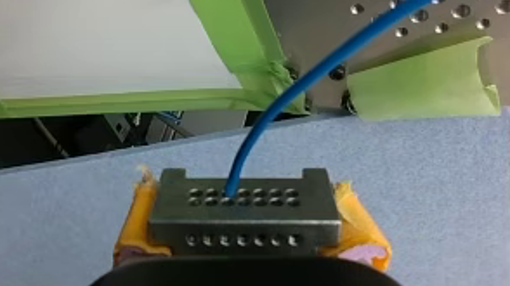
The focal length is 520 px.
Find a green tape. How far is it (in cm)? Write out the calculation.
Position in the image: (425, 85)
Opposite edges: (351, 98), (482, 78)
Span in the image = √((482 - 351)² + (98 - 78)²) = 133 px
Physical span ≈ 7.6 cm
Depth = focal length × physical span / span in the image = 520 × 7.6 / 133 = 29.7 cm
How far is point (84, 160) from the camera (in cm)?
41.3
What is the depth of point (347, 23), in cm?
29.0
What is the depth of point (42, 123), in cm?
78.6
